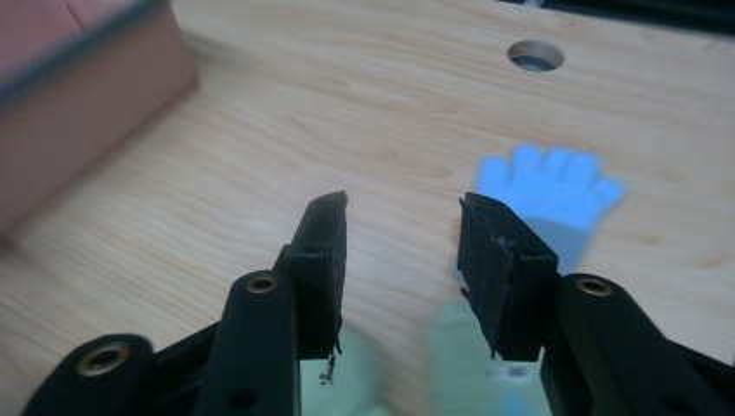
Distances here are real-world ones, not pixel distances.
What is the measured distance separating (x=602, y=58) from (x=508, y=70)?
8.7cm

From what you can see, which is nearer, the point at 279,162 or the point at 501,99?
the point at 279,162

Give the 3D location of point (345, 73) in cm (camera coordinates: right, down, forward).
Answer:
(-1.9, -12.3, 34.6)

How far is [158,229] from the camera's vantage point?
0.844 feet

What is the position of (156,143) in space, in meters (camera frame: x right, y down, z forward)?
(-0.172, -0.053, 0.307)

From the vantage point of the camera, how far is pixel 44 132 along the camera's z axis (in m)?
0.249

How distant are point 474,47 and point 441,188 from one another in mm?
176

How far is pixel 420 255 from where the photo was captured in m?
0.234

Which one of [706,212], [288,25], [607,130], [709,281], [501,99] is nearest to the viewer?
[709,281]

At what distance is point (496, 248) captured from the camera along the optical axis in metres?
0.078

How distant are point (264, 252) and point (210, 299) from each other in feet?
0.137

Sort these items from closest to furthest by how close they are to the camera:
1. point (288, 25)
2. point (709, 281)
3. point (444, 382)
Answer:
point (444, 382) < point (709, 281) < point (288, 25)

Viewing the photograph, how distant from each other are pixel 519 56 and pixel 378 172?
191 millimetres

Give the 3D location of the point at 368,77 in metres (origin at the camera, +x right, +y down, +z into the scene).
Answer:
(0.001, -0.118, 0.340)

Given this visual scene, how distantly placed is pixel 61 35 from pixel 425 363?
1.528 feet

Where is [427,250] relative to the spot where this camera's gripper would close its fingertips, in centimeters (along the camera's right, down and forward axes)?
(2.9, 2.0, 12.3)

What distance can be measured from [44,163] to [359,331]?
9.62 inches

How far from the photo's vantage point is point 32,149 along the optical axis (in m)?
0.247

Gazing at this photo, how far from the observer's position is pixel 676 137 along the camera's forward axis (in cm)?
27.7

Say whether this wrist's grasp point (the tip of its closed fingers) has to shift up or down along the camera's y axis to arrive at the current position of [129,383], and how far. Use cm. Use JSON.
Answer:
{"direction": "down", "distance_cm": 1.7}

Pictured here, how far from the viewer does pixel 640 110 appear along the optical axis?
0.296 metres

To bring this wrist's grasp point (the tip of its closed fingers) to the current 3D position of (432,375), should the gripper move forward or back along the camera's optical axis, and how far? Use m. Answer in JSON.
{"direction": "forward", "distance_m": 0.068}

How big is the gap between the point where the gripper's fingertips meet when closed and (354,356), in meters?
0.091

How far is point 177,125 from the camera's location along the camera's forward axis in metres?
0.318

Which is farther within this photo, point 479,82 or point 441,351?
point 479,82

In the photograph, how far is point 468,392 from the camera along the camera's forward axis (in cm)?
16.9

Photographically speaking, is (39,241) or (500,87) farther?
(500,87)
